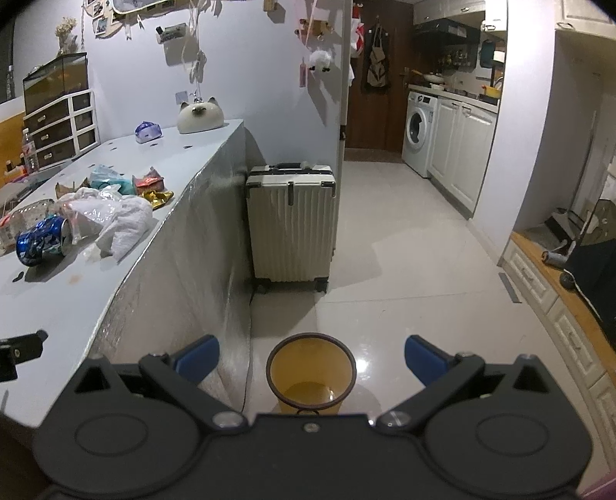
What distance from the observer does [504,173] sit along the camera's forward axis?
4.641 ft

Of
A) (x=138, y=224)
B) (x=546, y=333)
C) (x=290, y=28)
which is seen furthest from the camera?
(x=546, y=333)

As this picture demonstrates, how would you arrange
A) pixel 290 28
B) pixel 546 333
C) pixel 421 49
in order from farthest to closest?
pixel 421 49 > pixel 546 333 > pixel 290 28

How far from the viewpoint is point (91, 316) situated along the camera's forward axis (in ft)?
0.756

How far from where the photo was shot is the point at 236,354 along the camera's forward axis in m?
0.858

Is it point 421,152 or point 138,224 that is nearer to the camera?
point 138,224

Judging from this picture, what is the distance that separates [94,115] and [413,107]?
280.7 cm

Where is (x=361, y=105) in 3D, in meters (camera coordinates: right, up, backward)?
(0.532, 1.831, -2.857)

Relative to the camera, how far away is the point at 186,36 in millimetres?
789

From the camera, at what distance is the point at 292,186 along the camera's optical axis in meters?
1.032

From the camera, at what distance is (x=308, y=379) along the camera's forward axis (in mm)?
957

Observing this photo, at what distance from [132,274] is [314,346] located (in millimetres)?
657

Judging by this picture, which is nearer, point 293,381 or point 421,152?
point 293,381

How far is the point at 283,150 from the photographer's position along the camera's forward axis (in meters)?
1.158

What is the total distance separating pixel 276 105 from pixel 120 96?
29.11 inches

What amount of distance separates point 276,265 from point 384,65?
2751 mm

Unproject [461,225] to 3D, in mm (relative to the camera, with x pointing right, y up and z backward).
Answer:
(1095, 307, -1924)

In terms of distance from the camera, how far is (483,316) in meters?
1.230

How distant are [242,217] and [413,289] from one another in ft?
2.930

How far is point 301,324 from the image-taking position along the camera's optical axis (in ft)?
3.964

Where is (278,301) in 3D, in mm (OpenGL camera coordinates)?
(-163, -159, -1308)

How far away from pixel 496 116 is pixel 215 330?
76.87 inches

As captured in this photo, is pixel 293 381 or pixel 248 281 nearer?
pixel 293 381
